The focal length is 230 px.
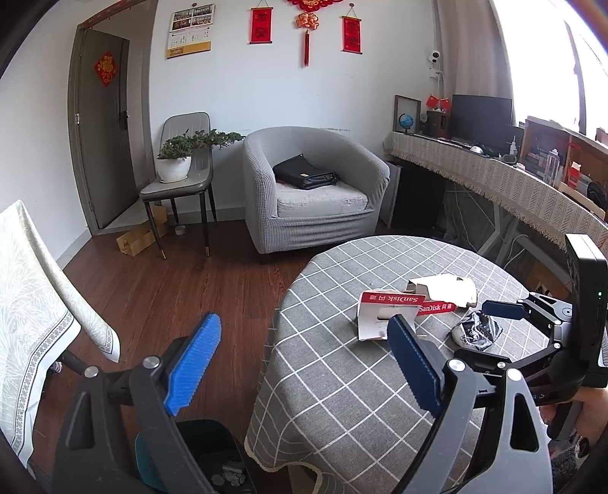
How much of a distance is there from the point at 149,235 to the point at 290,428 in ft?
5.175

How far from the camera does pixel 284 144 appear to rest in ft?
4.449

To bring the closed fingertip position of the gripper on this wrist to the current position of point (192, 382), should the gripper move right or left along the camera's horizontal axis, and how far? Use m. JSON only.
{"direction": "left", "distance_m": 0.043}

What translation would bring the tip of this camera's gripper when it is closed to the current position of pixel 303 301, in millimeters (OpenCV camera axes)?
(2, 30, 172)

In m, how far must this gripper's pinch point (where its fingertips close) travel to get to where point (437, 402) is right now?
0.089

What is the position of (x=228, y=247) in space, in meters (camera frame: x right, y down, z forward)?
(-0.450, -0.024, 1.375)

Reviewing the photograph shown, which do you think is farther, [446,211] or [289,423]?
[446,211]

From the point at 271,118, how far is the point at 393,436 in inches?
64.02

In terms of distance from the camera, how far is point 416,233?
1.590 m

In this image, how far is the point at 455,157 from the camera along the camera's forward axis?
949 millimetres

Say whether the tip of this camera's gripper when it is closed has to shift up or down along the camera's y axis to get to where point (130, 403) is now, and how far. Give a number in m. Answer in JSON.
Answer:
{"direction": "down", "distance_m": 0.018}

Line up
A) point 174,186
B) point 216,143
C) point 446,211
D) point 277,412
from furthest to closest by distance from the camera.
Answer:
point 446,211 > point 216,143 > point 174,186 > point 277,412

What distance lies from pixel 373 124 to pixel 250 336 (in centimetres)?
158.3

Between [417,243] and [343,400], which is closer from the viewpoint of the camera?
[343,400]

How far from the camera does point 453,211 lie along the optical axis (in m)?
1.490

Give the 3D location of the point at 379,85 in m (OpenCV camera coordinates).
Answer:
(0.562, -1.203, 1.309)

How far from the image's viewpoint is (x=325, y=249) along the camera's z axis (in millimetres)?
1370

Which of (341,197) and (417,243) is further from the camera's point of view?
(341,197)

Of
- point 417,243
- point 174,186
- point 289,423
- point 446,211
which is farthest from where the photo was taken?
point 446,211

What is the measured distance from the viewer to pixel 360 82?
1291mm

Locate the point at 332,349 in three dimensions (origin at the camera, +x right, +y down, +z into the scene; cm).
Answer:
(3.4, 10.7, 24.0)

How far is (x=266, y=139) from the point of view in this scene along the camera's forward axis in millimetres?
1282

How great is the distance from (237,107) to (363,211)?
1045 mm

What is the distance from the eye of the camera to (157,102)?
1120 millimetres

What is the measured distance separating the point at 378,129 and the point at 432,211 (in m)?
0.756

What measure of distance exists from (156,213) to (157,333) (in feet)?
3.288

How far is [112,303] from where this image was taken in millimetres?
904
